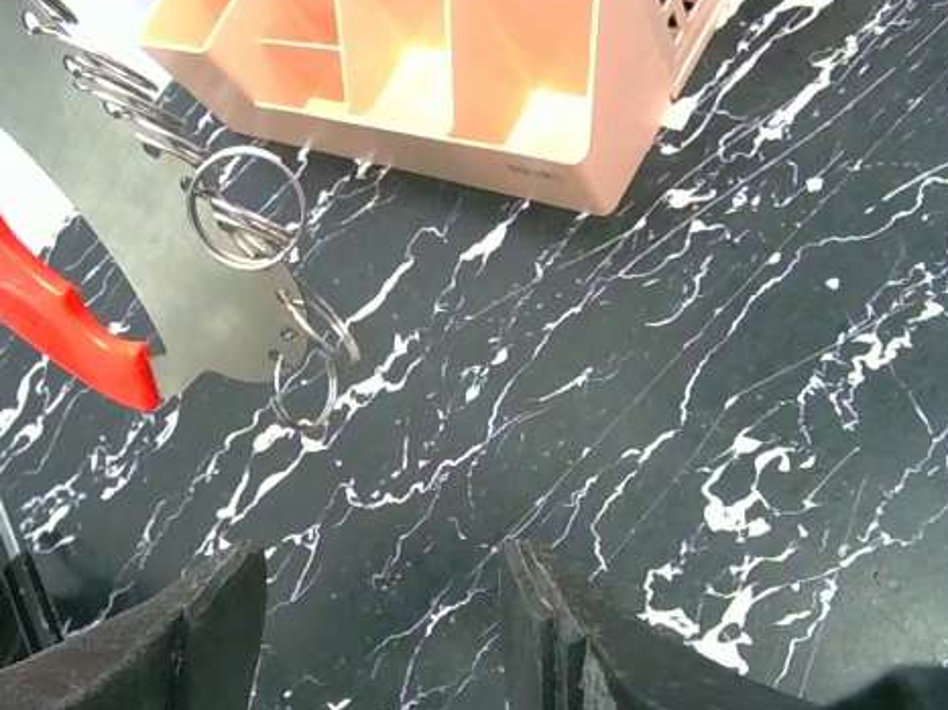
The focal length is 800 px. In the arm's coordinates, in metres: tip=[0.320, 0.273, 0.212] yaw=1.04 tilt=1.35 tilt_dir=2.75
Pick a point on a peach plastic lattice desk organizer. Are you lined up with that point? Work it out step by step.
Peach plastic lattice desk organizer: at (525, 82)
Going straight down, the gripper lands at: (664, 692)
Gap right in the image ≈ -0.023 m
Gap up in the image ≈ 0.312 m
Image right, in the arm's axes = (cos(yaw), sin(yaw)) = (cos(1.04), sin(1.04)) = (0.506, 0.862)
Image up, in the arm's axes = (-sin(yaw), cos(yaw)) = (-0.862, 0.506)
Move = gap right × image right + gap up × image up = -0.023 × (0.506, 0.862) + 0.312 × (-0.862, 0.506) = (-0.281, 0.138) m
Goal = tip + move = (0.320, 0.273) + (-0.281, 0.138) = (0.039, 0.411) m
Distance to move = √((-0.281)² + 0.138²) = 0.313 m
Lined up (within 0.02 m)? 0.313 ≥ 0.02, so no
